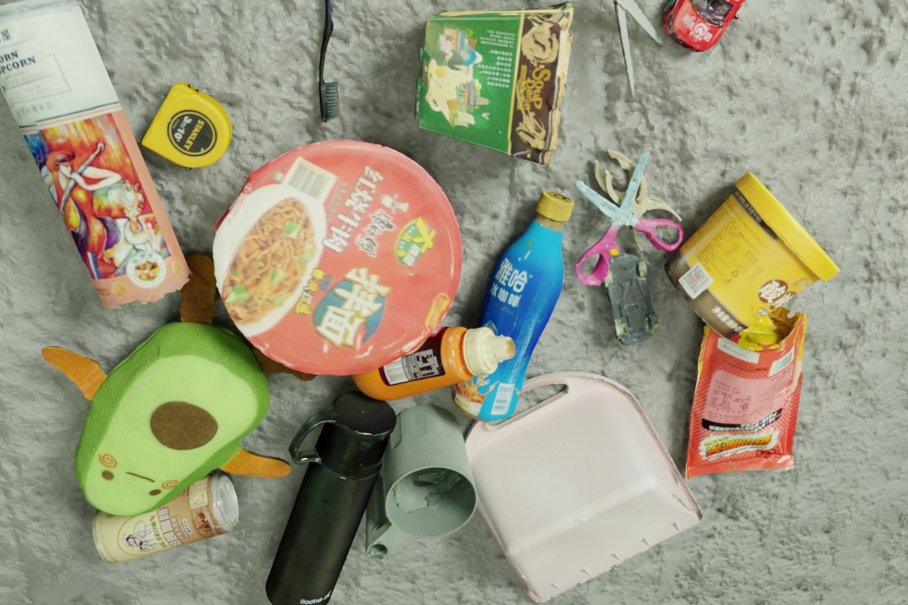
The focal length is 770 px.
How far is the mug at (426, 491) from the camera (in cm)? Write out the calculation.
Edge pixels: (421, 404), (421, 537)
Real size ≈ 12.7 cm
Apparent size = 537 - 404 = 133 px
Depth = focal length · real size / apparent size = 770 · 12.7 / 133 = 73.5 cm
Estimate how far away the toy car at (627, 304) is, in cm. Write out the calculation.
Edge pixels: (621, 252), (639, 342)
Real size ≈ 8.7 cm
Apparent size = √((639 - 621)² + (342 - 252)²) = 92 px
Depth = focal length · real size / apparent size = 770 · 8.7 / 92 = 72.8 cm
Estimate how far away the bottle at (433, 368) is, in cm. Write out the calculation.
Edge pixels: (355, 383), (512, 339)
Real size ≈ 14.3 cm
Apparent size = √((512 - 355)² + (383 - 339)²) = 163 px
Depth = focal length · real size / apparent size = 770 · 14.3 / 163 = 67.6 cm
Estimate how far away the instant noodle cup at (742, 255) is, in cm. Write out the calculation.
Edge pixels: (695, 311), (796, 219)
Real size ≈ 12.4 cm
Apparent size = √((796 - 695)² + (311 - 219)²) = 137 px
Depth = focal length · real size / apparent size = 770 · 12.4 / 137 = 69.7 cm
